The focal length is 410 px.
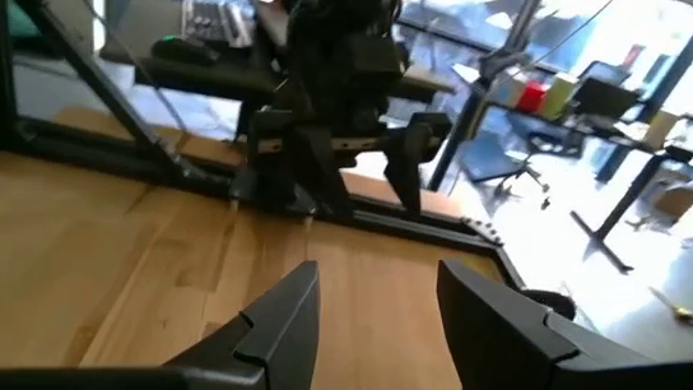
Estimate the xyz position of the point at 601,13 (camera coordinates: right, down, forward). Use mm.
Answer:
(2045, -1454, 3301)

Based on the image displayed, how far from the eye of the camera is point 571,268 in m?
2.51

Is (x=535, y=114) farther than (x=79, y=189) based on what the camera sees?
Yes

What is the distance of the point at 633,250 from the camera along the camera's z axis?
300.6 centimetres

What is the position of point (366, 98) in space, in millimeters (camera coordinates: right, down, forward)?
(17, -82, 353)

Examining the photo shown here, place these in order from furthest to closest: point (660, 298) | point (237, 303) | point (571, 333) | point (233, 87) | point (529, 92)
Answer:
point (660, 298) → point (529, 92) → point (233, 87) → point (237, 303) → point (571, 333)

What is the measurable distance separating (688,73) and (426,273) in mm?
4354

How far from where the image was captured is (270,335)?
64 millimetres

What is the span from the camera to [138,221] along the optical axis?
0.50 meters

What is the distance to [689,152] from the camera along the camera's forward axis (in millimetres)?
2336

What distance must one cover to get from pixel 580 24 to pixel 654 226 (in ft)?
6.06

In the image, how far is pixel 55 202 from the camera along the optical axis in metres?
0.48

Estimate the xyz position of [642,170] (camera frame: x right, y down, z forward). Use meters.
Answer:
(1.995, -0.167, 2.755)

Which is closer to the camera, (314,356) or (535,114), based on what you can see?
(314,356)

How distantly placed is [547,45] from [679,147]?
4.806ft

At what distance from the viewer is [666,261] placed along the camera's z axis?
3004mm

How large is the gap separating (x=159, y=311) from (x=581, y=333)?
0.41 m

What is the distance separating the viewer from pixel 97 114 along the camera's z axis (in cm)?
67.6

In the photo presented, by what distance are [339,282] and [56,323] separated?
11.50 inches

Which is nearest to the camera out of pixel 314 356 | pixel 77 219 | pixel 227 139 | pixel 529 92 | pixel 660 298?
pixel 314 356

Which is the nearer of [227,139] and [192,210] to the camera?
[192,210]

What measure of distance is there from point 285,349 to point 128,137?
66.0 cm

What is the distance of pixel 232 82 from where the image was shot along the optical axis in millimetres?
839
